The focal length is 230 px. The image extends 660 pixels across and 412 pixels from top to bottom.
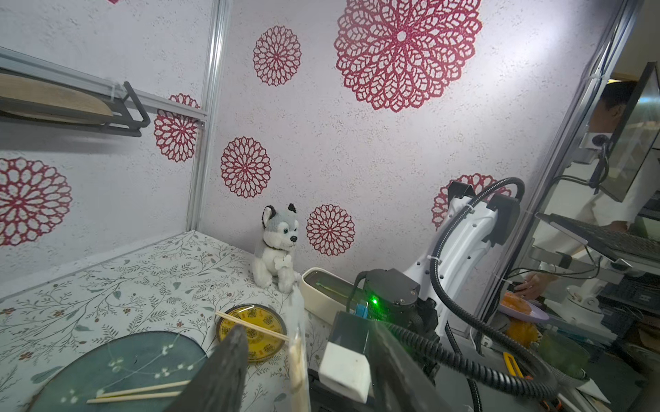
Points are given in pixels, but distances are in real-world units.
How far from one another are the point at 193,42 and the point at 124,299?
692 mm

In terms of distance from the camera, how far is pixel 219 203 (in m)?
0.898

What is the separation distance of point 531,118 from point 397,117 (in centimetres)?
32.7

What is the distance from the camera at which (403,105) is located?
67.2 centimetres

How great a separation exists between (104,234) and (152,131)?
29.4 centimetres

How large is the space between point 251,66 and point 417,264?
30.52 inches

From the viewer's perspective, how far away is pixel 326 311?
599 mm

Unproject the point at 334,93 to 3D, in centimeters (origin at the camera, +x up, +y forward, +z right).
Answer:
(32.1, 72.1, 6.5)

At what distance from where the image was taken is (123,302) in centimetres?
50.7

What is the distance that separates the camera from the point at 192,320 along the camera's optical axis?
51.0 cm

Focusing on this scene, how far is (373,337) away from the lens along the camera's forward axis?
9.3cm

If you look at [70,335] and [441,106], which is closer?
[70,335]

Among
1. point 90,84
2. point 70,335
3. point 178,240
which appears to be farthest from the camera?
point 178,240

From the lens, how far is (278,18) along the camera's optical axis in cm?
73.6

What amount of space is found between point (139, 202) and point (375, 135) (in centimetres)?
73.0

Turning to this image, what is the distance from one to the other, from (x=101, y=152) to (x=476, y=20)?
0.993 metres

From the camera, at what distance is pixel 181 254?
73.2 cm

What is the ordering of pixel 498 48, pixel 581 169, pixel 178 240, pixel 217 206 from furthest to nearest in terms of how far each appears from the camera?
pixel 217 206, pixel 178 240, pixel 498 48, pixel 581 169

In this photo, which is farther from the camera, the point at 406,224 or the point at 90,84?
the point at 406,224

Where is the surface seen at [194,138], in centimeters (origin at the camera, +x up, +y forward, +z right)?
(21.8, 82.3, -42.5)

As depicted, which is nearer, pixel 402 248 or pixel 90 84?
pixel 90 84

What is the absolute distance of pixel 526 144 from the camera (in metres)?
0.602

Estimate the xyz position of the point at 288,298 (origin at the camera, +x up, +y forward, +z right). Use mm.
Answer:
(-254, 661, -73)
